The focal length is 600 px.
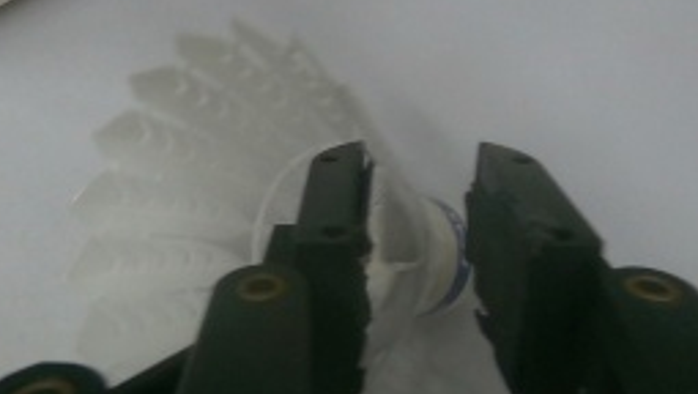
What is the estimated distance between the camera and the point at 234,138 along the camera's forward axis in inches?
6.14

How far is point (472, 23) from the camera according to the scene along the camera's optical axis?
6.80 inches

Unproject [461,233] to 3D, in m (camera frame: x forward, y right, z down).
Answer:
(0.140, 0.026, 0.008)

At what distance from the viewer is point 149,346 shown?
12.6cm

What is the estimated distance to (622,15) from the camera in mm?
176

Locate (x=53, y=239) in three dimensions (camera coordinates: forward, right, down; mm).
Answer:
(147, -72, 10)

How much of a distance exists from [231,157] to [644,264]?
0.356 ft

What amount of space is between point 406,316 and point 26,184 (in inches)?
3.97

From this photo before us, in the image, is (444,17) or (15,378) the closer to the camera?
(15,378)

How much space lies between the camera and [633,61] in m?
0.170

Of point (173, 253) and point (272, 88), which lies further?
point (272, 88)

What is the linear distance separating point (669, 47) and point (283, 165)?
0.391ft

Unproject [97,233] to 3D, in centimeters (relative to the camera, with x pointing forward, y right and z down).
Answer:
(14.2, -5.9, 0.9)

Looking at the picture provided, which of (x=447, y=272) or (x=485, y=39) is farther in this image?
(x=485, y=39)

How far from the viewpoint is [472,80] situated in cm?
16.6

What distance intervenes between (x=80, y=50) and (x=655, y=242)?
0.163m

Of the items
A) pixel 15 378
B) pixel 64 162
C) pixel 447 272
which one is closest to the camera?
pixel 15 378

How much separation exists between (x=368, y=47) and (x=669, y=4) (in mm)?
95

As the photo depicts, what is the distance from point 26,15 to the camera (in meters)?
0.168

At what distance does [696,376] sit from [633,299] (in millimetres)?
12

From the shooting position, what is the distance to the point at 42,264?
0.479 feet

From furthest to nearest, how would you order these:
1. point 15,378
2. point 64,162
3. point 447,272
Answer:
point 64,162
point 447,272
point 15,378

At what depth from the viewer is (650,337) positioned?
6.3 cm
